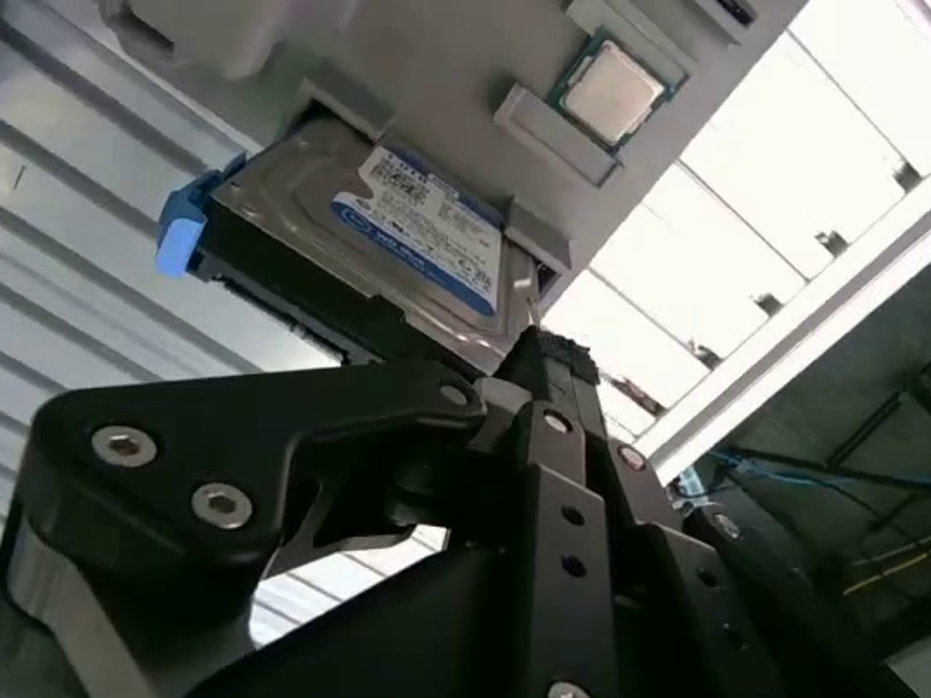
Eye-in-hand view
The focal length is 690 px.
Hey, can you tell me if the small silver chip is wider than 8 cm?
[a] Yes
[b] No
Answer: [b] No
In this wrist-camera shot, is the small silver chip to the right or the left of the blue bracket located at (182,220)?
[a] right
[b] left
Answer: [a] right
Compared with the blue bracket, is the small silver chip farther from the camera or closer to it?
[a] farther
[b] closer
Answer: [a] farther
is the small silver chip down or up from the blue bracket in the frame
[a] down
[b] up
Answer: [b] up
